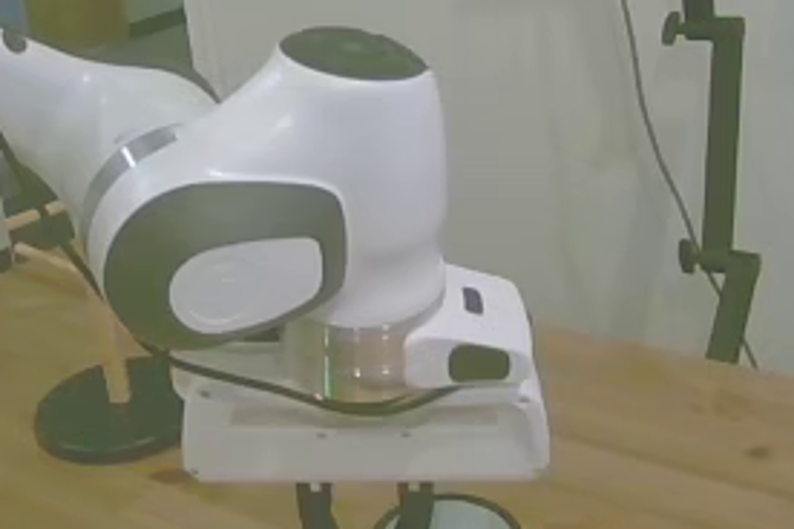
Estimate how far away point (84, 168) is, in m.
0.544
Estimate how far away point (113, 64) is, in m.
0.597
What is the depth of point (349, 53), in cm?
51.9
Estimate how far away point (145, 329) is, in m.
0.499
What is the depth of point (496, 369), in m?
0.564
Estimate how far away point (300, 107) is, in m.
0.502
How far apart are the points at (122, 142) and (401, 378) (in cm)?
18.1
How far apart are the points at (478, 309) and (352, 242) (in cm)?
10.2
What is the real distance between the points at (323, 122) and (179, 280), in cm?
9.3
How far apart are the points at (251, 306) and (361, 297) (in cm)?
6.6
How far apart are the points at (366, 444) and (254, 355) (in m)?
0.077
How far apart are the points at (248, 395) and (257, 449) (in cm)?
3.7
